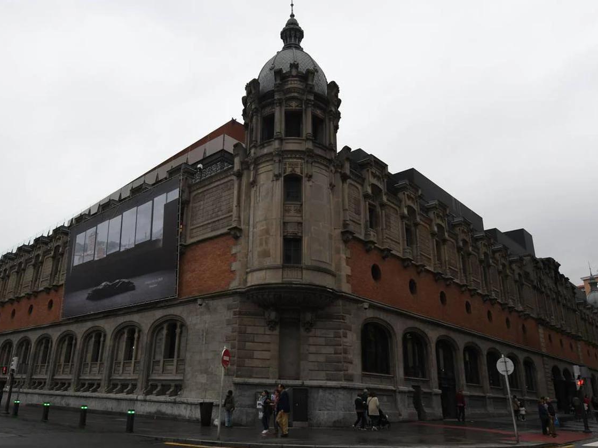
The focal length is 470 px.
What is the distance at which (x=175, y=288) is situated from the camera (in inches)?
1200

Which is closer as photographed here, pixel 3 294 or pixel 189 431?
pixel 189 431

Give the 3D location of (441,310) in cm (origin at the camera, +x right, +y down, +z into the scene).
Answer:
(1109, 672, 3662)

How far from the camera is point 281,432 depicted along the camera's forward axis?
2009 centimetres

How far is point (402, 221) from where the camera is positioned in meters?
35.2

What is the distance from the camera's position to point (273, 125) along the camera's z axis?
3022cm

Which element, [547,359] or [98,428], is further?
[547,359]

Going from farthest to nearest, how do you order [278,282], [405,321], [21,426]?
1. [405,321]
2. [278,282]
3. [21,426]

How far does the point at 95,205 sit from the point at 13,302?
13.6 m

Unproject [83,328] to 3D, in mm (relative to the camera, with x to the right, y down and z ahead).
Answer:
(-17557, 8531, 38640)

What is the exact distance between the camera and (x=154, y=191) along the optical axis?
3435 cm

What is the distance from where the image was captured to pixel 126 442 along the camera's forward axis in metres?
15.7

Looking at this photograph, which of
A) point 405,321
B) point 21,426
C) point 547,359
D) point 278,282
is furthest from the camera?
point 547,359

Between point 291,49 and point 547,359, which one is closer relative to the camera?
point 291,49

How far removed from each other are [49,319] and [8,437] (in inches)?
1244

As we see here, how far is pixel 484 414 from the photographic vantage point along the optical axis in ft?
119

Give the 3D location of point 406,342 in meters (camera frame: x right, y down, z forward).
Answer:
(7.30, 8.09, 32.05)

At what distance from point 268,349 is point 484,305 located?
26.4m

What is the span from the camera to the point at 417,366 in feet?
105

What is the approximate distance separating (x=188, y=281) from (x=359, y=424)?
13.8 metres

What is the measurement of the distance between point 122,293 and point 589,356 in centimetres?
6764

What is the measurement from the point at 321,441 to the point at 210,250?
15295 mm

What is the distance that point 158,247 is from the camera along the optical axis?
3252 cm
